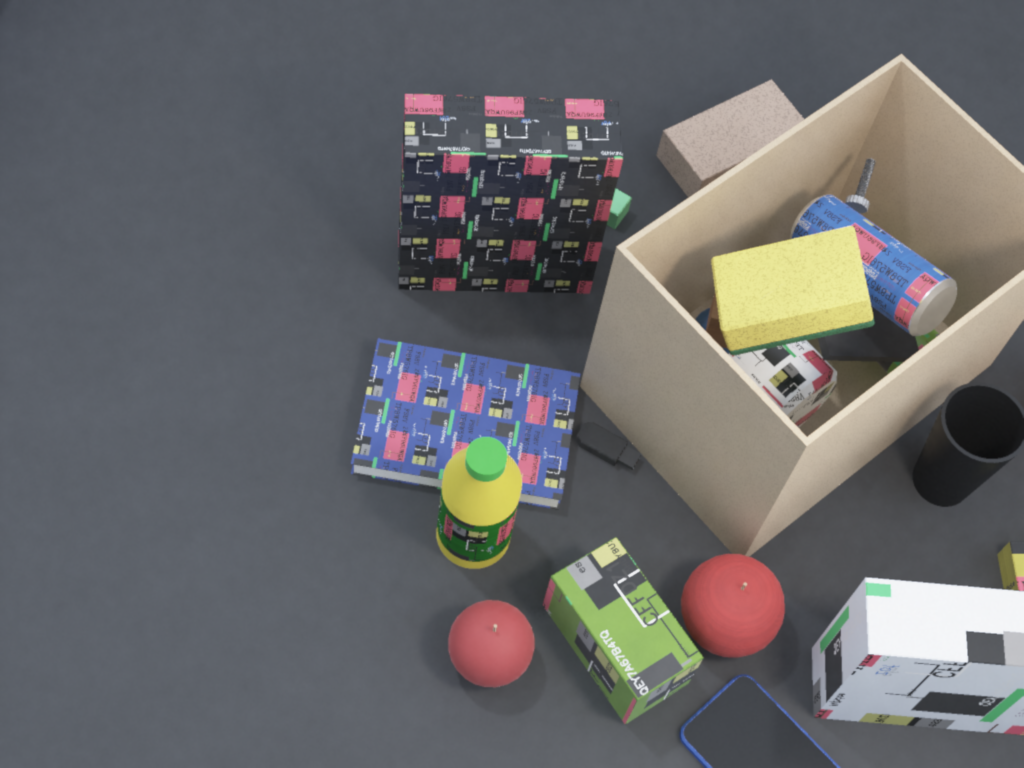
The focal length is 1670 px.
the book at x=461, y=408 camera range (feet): 4.5
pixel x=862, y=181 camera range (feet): 4.5
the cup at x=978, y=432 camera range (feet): 4.5
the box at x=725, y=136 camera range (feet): 4.9
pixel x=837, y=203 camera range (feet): 4.4
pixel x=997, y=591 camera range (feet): 3.9
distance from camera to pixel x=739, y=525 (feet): 4.3
